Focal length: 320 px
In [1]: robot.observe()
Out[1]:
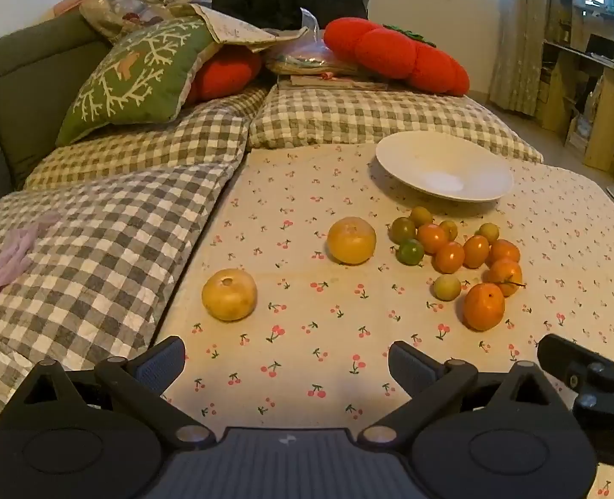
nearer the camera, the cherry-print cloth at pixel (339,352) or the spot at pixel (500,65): The cherry-print cloth at pixel (339,352).
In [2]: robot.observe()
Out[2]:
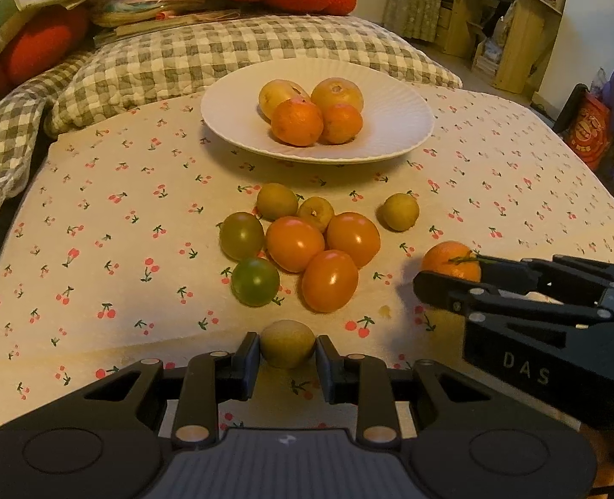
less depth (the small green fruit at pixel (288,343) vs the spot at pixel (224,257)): The small green fruit at pixel (288,343).
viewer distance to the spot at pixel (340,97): 268 mm.
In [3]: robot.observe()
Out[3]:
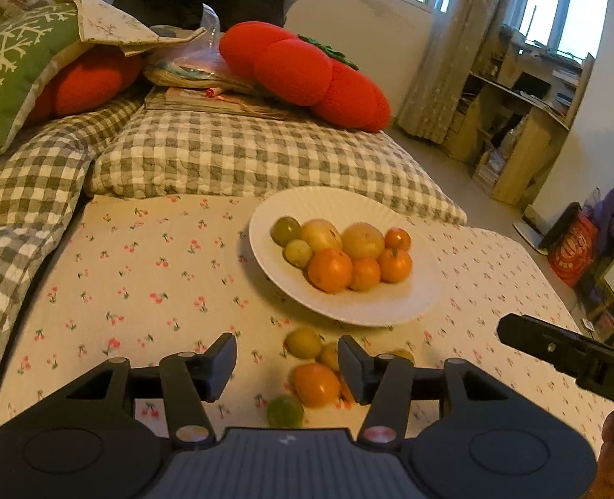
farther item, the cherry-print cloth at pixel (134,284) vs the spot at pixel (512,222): The spot at pixel (512,222).
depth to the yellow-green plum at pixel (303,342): 252 mm.
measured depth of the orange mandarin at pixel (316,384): 220 mm.
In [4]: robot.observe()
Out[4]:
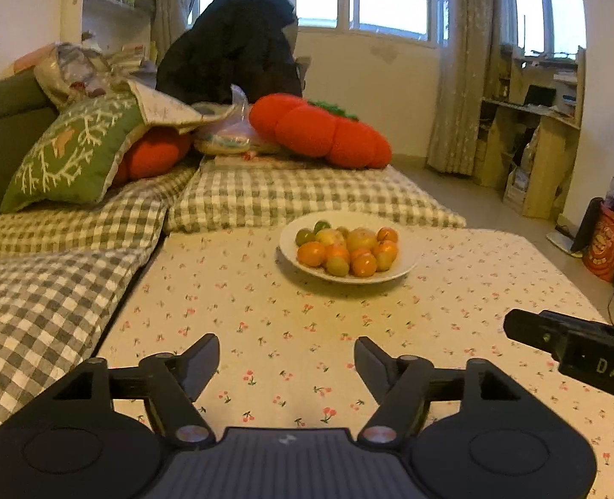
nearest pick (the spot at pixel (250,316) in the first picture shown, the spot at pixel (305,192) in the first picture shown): The spot at pixel (250,316) in the first picture shown.
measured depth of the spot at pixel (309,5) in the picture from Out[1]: 964 mm.
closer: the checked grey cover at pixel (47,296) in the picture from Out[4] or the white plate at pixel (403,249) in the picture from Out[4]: The checked grey cover.
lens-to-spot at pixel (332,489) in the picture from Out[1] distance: 43 mm.
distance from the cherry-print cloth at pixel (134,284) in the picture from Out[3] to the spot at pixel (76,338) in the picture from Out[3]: 80 mm.
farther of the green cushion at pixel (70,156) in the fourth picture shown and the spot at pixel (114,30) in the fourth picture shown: The spot at pixel (114,30) in the fourth picture shown.
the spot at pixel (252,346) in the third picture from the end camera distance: 125 mm.
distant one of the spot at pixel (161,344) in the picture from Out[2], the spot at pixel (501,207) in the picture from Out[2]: The spot at pixel (501,207) in the picture from Out[2].
